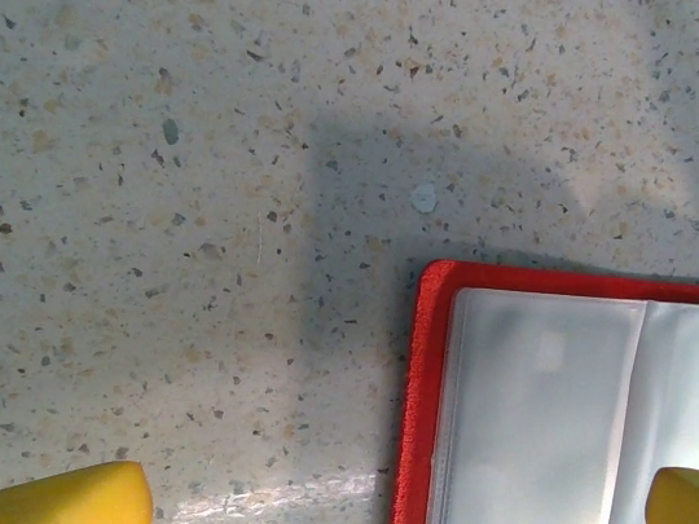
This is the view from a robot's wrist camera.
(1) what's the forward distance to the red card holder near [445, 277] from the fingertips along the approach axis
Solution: Around 5.3 cm
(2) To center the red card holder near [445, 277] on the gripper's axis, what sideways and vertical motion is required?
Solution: Right: 1.2 cm / up: 2.1 cm
